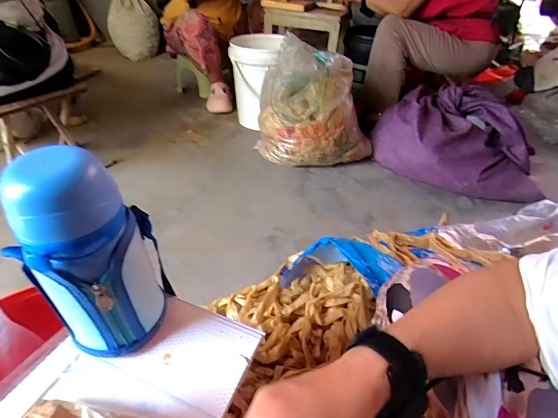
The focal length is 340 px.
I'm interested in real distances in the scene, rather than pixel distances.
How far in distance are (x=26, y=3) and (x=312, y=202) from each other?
991 millimetres

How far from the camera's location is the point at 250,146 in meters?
1.48

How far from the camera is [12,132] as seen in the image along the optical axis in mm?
1111

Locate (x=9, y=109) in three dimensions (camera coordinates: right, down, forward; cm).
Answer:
(-79.4, -29.2, 101.0)

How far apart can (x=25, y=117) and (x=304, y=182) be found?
116.1 centimetres

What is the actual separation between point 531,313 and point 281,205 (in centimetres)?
86.6

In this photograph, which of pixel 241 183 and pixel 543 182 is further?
pixel 543 182

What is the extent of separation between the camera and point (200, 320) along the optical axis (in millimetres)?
385

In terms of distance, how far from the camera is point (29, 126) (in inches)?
55.96

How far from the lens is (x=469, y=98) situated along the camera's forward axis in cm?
129.3

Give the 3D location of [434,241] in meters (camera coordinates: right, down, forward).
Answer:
(0.390, 0.081, 0.860)

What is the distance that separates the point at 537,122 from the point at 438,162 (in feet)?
2.82

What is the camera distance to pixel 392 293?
400 millimetres

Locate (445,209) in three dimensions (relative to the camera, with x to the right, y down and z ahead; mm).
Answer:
(563, 3, 1162)

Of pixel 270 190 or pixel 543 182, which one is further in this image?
pixel 543 182

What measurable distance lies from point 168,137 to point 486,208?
131.5cm

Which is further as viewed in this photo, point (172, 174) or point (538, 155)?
point (538, 155)

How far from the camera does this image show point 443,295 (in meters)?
0.31

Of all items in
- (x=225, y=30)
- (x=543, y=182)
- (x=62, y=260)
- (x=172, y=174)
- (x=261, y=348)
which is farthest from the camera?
(x=225, y=30)

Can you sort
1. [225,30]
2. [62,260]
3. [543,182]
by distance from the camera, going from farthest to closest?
1. [225,30]
2. [543,182]
3. [62,260]

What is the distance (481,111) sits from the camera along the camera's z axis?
1.29 metres

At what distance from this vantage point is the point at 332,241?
0.68m

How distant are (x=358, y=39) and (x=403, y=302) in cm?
142.0
